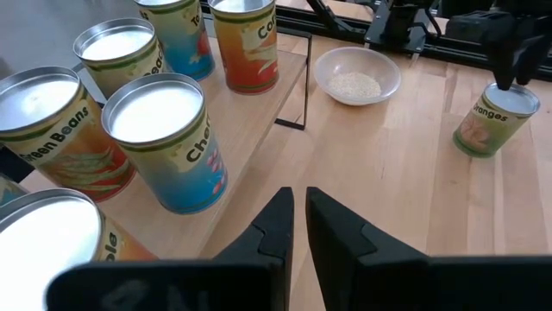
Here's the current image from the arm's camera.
If you cut the photo in half but wanted to keep the blue-labelled can located at (156, 121), which half would you keep, left or right?
left
Coming at the pineapple can located at (244, 18) from the same side as the greenish can located at (504, 108): is that the left or right in the camera image?
right
If the left and right halves of the photo were swapped, would the greenish can located at (504, 108) end up in the right half?
no
Rebuilding this photo as paper cutout layers, should the blue-labelled can located at (156, 121) be placed in front of the pineapple can located at (244, 18)?
yes
If a reach ended at the blue-labelled can located at (156, 121) instead of the pineapple can located at (244, 18), which way must the arm go to fix it, left or right?
right
